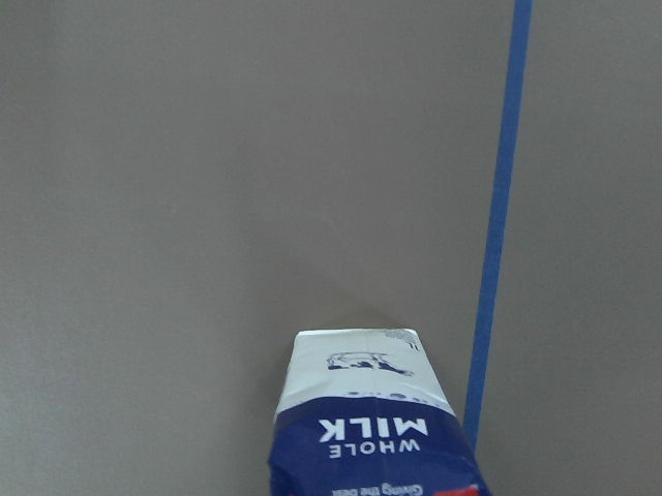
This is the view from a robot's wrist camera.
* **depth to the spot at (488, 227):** 11.5 inches
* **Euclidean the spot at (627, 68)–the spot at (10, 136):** 14.5 inches
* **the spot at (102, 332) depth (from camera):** 11.8 inches
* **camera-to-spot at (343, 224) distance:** 11.5 inches
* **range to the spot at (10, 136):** 11.3 inches
